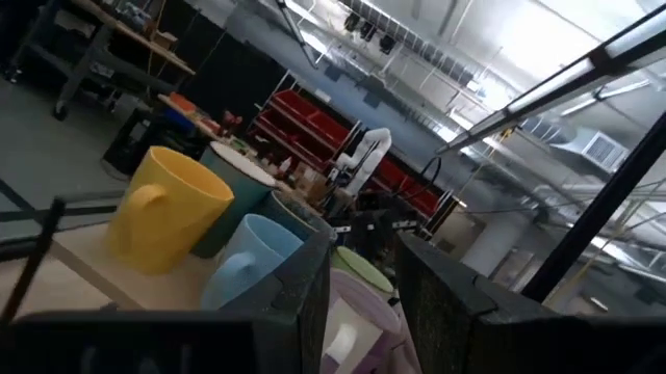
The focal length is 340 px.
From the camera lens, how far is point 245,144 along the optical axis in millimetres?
3409

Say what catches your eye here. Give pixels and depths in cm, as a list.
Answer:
- pale lavender ceramic mug [358, 331]: 26.6 cm

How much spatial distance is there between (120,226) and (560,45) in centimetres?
353.9

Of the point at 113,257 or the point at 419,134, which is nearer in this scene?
the point at 113,257

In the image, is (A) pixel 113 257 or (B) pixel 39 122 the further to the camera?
(B) pixel 39 122

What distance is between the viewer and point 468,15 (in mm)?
3309

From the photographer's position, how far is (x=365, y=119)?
184.90 inches

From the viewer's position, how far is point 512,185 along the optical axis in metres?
4.419

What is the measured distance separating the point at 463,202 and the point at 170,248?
4.596 m

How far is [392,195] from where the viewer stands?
72.5cm

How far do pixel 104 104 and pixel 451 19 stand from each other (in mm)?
3987

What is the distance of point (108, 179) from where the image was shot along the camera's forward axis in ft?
8.842

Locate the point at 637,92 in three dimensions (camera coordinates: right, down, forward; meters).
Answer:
(2.592, -0.836, 2.860)

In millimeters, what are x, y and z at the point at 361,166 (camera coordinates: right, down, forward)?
(215, -192, 2767)

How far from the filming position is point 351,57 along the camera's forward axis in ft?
15.064

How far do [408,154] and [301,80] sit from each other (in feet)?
5.964

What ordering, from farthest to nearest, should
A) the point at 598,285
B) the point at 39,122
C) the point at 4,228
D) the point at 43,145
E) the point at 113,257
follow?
the point at 598,285, the point at 39,122, the point at 43,145, the point at 4,228, the point at 113,257

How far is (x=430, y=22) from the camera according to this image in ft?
12.418
